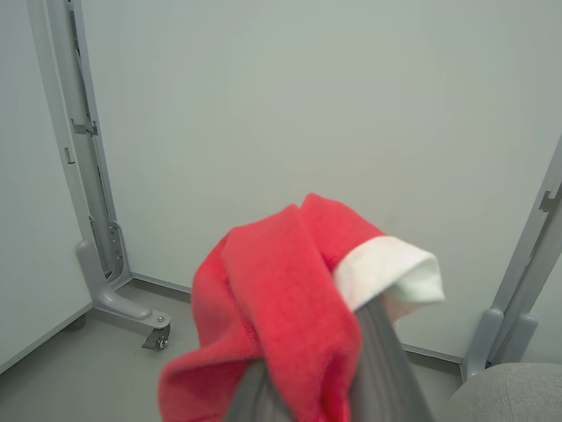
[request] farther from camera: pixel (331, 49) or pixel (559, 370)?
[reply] Pixel (331, 49).
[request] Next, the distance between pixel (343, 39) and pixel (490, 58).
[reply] 9.9 in.
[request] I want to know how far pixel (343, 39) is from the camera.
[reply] 21.0 in.
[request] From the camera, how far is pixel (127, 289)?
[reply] 37.9 in.
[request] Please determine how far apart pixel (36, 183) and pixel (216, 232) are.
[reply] 14.6 in.
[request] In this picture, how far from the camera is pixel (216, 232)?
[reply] 30.4 in.
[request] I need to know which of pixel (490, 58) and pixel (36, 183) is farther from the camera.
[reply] Pixel (36, 183).
